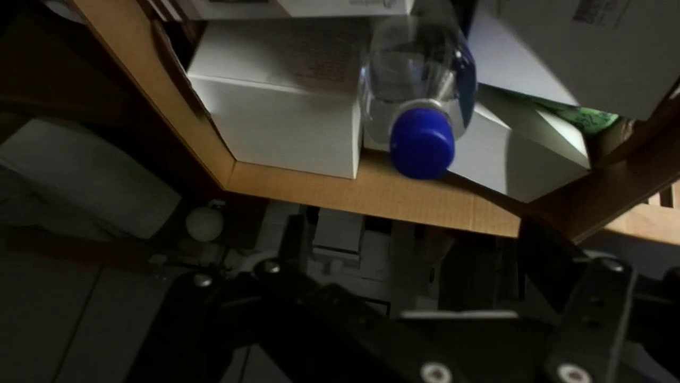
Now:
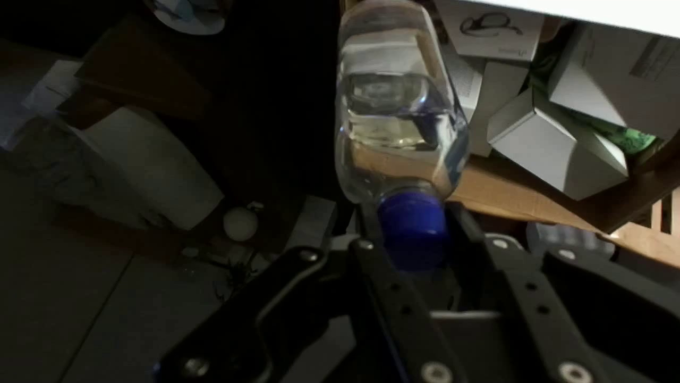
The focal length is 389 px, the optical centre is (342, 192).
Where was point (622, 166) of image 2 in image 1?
[582, 154]
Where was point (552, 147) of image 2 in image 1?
[479, 139]
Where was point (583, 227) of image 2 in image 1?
hidden
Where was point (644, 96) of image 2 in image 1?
[600, 55]
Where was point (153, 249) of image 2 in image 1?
[120, 260]
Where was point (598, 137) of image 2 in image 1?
[543, 116]
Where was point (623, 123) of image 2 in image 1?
[574, 102]
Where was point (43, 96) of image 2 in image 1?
out of view
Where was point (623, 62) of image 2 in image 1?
[561, 1]
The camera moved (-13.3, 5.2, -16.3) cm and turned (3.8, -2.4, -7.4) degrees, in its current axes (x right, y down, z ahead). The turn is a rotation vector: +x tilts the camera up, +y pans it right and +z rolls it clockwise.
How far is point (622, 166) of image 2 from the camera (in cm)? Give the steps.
Same point in image 1: (582, 154)
Lens distortion: small
With the camera's turn undone = (582, 154) rotated by (-3.8, 2.4, 7.4) degrees = (606, 212)
Shift in y = 212 − 166 = 46 px
Pixels from centre = 212 − 192 = 20 px
Depth = (focal length × move down − pixels from centre × move ahead) / shift = (389 × 5.2 − 20 × (-16.3)) / 46 = (2022.8 − (-326)) / 46 = 2348.8 / 46 = 51.1 cm
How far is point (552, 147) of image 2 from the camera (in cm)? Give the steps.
Same point in image 1: (479, 139)
Lens distortion: small
With the camera's turn undone = (479, 139) rotated by (-3.8, 2.4, 7.4) degrees = (501, 184)
Shift in x = 501 − 552 = -51 px
Pixels from centre = 501 − 342 = 159 px
Depth = (focal length × move right − pixels from centre × move ahead) / shift = (389 × (-13.3) − 159 × (-16.3)) / (-51) = (-5173.7 − (-2591.7)) / (-51) = -2582 / (-51) = 50.6 cm
